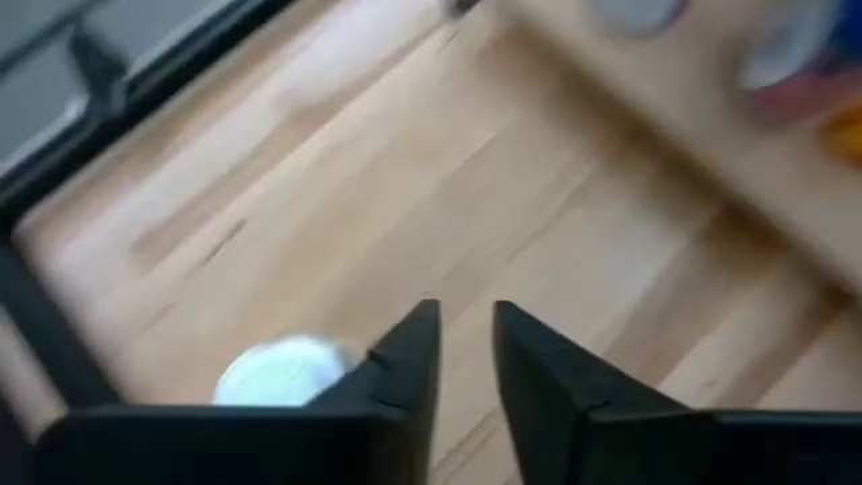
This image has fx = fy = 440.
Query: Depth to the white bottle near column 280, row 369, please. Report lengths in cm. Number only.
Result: 17.1
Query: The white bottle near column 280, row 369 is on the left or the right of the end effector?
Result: left
